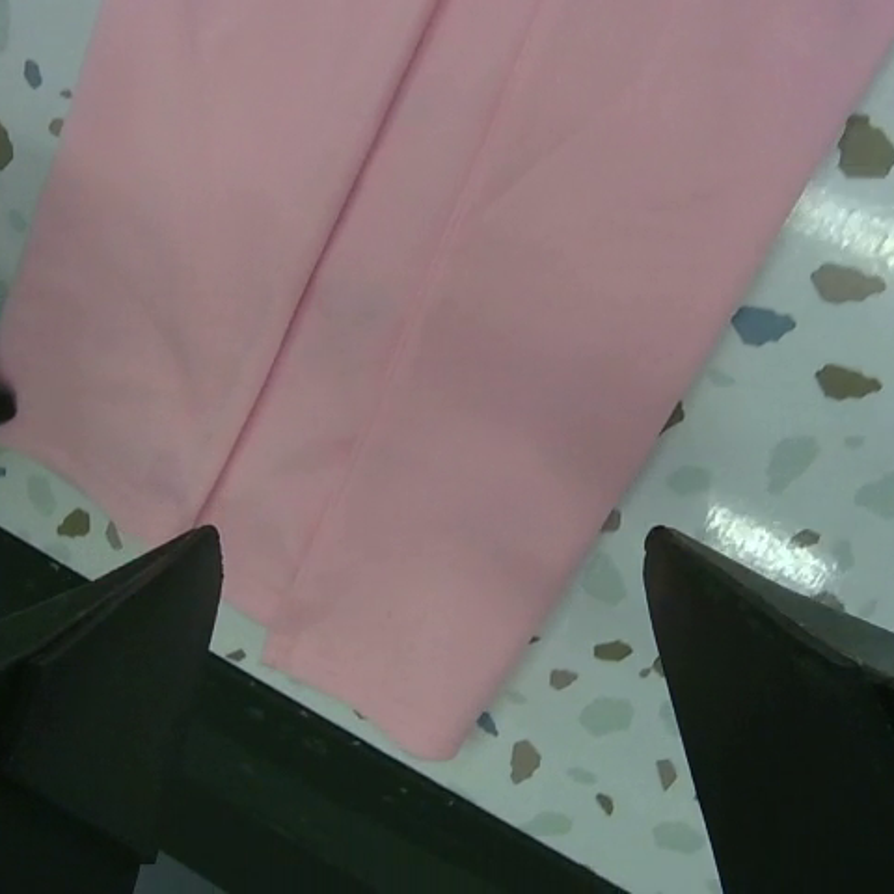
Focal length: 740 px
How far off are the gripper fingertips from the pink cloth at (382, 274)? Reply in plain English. roughly 13.9 centimetres
